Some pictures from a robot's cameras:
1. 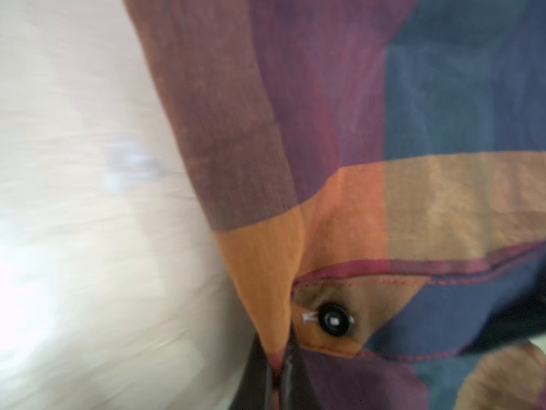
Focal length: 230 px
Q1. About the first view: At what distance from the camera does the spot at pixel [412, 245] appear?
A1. 88 millimeters

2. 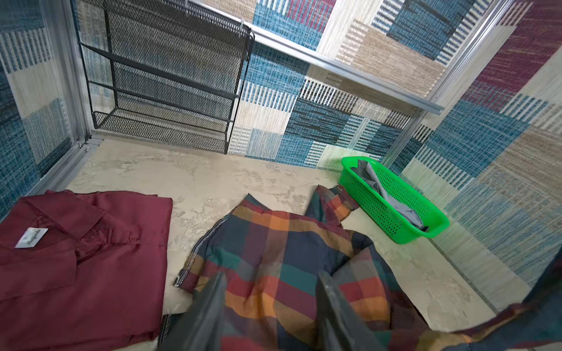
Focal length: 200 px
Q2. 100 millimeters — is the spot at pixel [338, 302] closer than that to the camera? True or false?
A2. True

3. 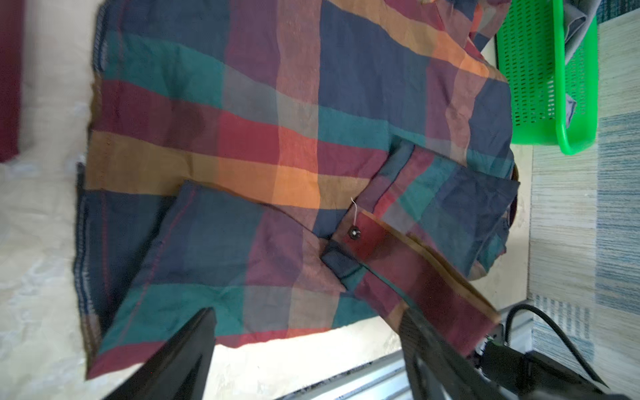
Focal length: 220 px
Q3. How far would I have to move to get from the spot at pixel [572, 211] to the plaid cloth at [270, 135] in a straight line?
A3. 769 millimeters

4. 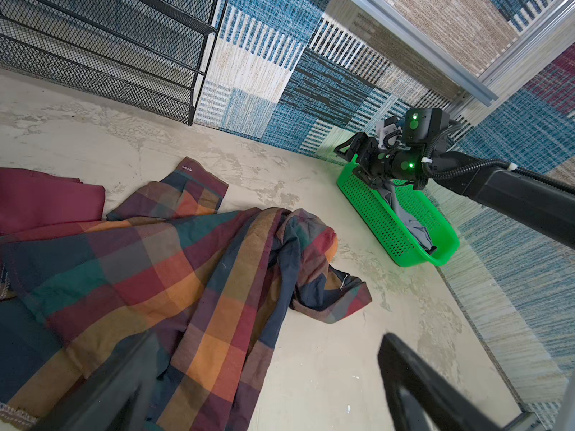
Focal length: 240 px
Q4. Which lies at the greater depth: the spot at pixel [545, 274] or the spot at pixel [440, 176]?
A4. The spot at pixel [545, 274]

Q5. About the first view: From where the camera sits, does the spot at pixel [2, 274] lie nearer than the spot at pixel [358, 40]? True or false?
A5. True

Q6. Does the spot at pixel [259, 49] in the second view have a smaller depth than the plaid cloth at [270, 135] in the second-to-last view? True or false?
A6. False

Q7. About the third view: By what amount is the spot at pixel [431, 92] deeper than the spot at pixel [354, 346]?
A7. 57 millimeters

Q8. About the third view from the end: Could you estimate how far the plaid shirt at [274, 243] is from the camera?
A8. 457 millimeters

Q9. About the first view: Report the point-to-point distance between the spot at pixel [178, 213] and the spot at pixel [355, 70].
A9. 76 millimeters

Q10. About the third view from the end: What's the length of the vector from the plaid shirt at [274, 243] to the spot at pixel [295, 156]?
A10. 458 millimeters

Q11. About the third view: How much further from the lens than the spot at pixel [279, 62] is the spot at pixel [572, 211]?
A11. 332 millimeters

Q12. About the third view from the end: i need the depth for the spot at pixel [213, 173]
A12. 627 millimeters

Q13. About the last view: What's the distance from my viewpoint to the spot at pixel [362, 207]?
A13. 730 millimeters

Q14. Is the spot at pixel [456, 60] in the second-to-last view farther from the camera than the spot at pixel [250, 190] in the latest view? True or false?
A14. False

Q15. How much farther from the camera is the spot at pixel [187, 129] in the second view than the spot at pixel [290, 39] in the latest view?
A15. 96 millimeters

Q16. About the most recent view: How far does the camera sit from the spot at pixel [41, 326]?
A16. 230 millimeters

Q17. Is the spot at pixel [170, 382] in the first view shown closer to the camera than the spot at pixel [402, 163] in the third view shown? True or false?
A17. True

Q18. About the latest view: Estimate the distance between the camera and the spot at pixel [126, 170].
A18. 420 millimeters

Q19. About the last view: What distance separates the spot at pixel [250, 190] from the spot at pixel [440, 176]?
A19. 369 millimeters

